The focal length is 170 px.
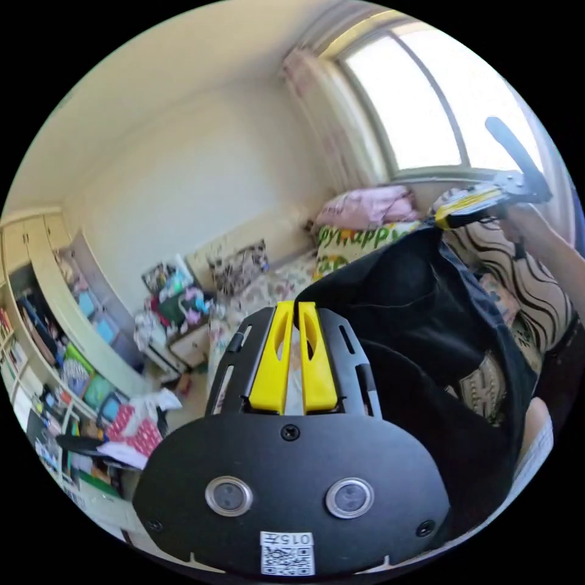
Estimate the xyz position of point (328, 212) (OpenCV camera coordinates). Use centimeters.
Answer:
(36.7, -96.2, 175.3)

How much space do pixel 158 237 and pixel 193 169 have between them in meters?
1.028

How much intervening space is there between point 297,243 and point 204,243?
4.158 ft

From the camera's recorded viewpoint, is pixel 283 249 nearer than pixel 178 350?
No

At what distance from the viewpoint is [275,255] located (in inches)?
88.27

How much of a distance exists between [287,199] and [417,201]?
5.402 ft

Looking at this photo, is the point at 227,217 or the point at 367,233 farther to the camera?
the point at 227,217

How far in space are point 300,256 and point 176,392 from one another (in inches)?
93.29

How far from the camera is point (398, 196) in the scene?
1.229 metres

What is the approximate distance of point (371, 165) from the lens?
143.9 centimetres

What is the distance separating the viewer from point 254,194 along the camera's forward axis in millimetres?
2014

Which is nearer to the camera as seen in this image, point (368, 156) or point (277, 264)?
point (368, 156)

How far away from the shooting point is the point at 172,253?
192.2cm

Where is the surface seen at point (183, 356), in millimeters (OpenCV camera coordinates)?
(-1357, 698, 1758)

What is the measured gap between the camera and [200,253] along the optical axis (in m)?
2.027

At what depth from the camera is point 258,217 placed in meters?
2.123

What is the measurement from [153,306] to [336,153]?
2944mm

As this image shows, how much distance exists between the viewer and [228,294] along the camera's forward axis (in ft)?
6.114

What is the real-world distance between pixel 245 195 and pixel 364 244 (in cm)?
167.4

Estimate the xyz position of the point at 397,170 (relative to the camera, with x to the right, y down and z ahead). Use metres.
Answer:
(1.172, -1.467, 1.416)

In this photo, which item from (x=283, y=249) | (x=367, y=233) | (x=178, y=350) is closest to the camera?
(x=367, y=233)

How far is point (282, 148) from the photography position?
1.842 metres

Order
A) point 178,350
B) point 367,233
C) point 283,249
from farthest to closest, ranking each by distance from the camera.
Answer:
point 283,249 > point 178,350 > point 367,233
